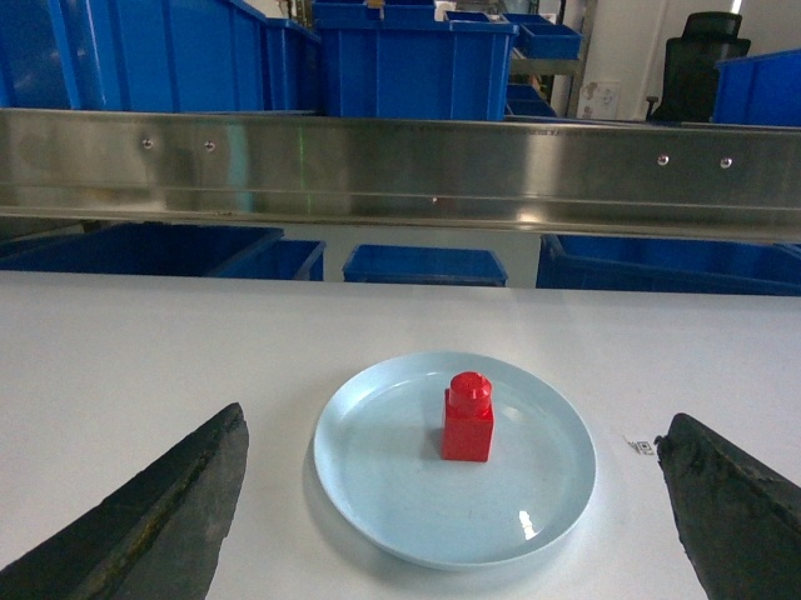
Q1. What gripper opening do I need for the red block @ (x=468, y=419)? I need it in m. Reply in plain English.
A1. roughly 0.032 meters

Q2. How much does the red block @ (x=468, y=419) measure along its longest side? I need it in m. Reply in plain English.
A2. I'd say 0.059 meters.

